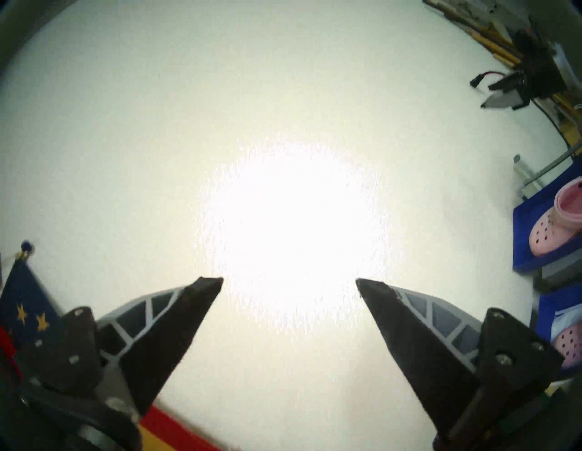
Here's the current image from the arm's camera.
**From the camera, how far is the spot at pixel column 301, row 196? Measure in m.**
From the lens, the spot at pixel column 301, row 196 is about 0.373 metres away.

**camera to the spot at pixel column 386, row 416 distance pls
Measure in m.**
Along the camera's viewing axis, the spot at pixel column 386, row 416 is 0.270 metres out.

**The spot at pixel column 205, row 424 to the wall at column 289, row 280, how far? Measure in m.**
Measured point to point, the spot at pixel column 205, row 424 and the wall at column 289, row 280 are 0.221 metres apart.

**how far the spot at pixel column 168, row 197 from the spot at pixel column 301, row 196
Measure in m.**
A string stretched from the spot at pixel column 168, row 197 to the spot at pixel column 301, row 196 would measure 0.214 metres.

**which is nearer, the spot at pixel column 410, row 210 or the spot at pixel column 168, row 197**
Of the spot at pixel column 410, row 210 and the spot at pixel column 168, row 197, the lower depth value goes to the spot at pixel column 168, row 197.

